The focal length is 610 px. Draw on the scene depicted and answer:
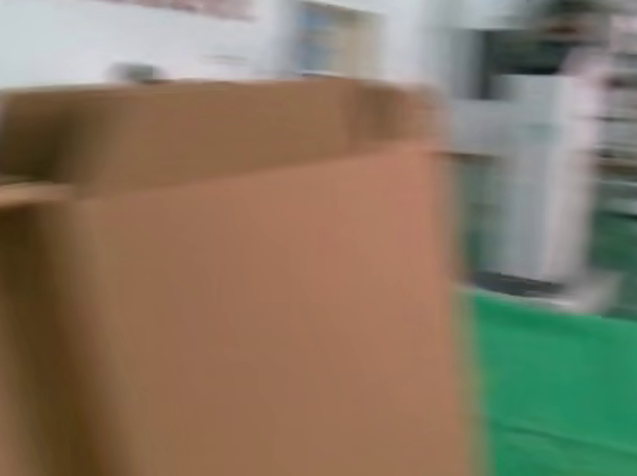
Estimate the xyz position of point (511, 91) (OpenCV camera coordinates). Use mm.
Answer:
(721, -546, 2273)

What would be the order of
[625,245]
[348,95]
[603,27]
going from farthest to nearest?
[625,245], [603,27], [348,95]

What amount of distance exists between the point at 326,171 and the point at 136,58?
4988 mm

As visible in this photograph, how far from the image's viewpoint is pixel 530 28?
7.662 ft

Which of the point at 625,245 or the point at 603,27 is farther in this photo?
the point at 625,245

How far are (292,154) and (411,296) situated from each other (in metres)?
0.12

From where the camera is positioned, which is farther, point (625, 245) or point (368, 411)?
point (625, 245)

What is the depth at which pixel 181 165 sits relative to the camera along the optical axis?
1.033 ft

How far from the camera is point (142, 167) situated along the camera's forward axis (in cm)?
30.5

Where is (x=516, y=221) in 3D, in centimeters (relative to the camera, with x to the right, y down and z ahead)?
(77.6, -6.3, 236.1)

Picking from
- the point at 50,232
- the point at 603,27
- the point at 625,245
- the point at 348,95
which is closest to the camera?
the point at 50,232

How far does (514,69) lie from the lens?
226.2cm

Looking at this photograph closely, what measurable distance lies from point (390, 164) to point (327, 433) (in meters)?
0.17

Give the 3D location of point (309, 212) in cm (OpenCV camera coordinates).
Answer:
(-0.5, -1.4, 35.2)

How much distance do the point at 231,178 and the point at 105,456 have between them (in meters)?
0.16

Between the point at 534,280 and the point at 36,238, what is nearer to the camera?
the point at 36,238

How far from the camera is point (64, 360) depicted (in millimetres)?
302

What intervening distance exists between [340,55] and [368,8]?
1.750 ft

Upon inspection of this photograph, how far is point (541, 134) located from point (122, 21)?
369.6cm

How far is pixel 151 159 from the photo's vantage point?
1.007 ft

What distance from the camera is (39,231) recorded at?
0.29m

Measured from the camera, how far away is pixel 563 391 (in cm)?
57.6

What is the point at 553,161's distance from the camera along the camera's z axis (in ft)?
7.34
